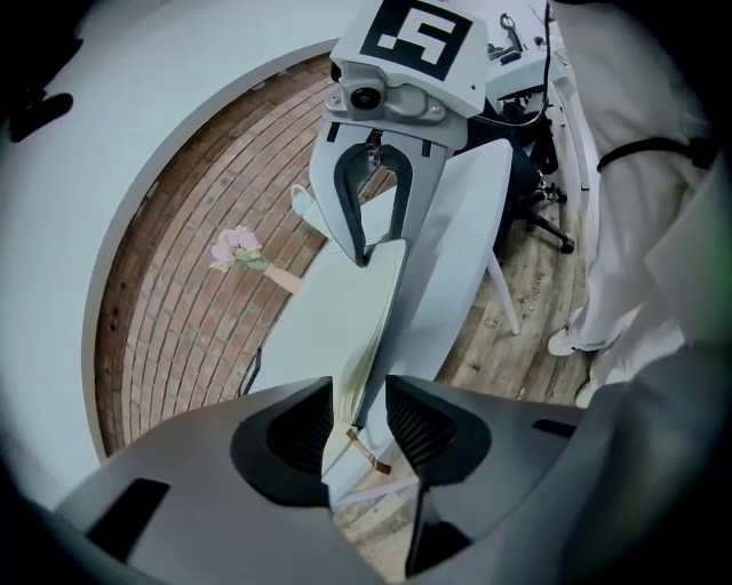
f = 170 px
How far is pixel [277, 334] from where the picture was taken in centimetres? Answer in a sentence.
Answer:
The z-distance from the camera to pixel [277, 334] is 54.1 centimeters.
Depth of pixel [279, 203] from the viewer in centimetres? Answer in a sentence.
Answer:
Relative to the camera, pixel [279, 203] sits at a depth of 57.9 centimeters.
Pixel [411, 331] is how far from the camera in centimetres? Answer in a sentence.
Answer:
The distance between the camera and pixel [411, 331] comes out to 14.7 centimeters.
What's the z-distance of pixel [375, 189] from the camera in centimetres? Answer in a sentence.
Answer:
Pixel [375, 189] sits 73.9 centimeters from the camera.
